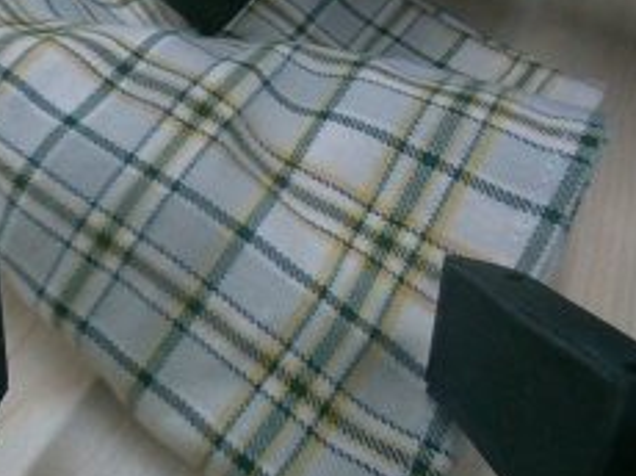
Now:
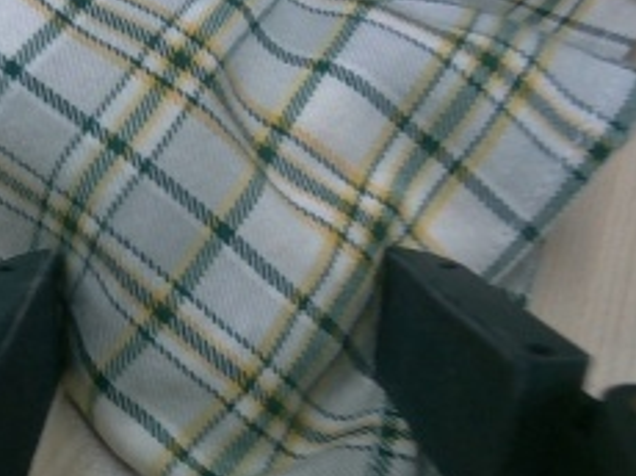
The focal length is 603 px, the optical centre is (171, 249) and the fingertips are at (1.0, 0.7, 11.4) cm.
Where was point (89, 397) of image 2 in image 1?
[131, 392]
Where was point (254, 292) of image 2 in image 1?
[276, 284]
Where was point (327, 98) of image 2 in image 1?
[330, 137]
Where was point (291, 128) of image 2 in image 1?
[301, 162]
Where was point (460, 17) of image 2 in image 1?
[435, 75]
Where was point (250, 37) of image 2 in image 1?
[262, 92]
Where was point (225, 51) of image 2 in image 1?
[241, 102]
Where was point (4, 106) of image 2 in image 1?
[61, 146]
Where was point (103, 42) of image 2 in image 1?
[141, 99]
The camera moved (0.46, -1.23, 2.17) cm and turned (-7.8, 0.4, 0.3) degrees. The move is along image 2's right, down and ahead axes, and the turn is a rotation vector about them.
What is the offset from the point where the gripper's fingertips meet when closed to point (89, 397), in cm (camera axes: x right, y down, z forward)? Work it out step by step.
In image 1: (131, 392)
Lens distortion: small
With the camera's turn undone = (131, 392) rotated by (7.8, -0.4, -0.3) degrees = (128, 308)
Parallax in y = 308 − 397 = -89 px
Pixels from centre = 308 − 249 = 59 px
Depth = (focal length × move down − pixels from centre × move ahead) / parallax = (603 × (-1.23) − 59 × 2.17) / (-89) = (-741.69 − 128.03) / (-89) = -869.72 / (-89) = 9.8 cm
Right of the camera = (x − centre x) × depth / focal length = (89 − 171) × 9.8 / 603 = -1.3 cm
Down from the camera = (y − centre y) × depth / focal length = (397 − 249) × 9.8 / 603 = 2.4 cm
From the fingertips = (right, down, depth) − fingertips = (-1.3, 2.4, 9.8) − (1.0, 0.7, 11.4) = (-2.3, 1.7, -1.6) cm
Between the fingers? maybe
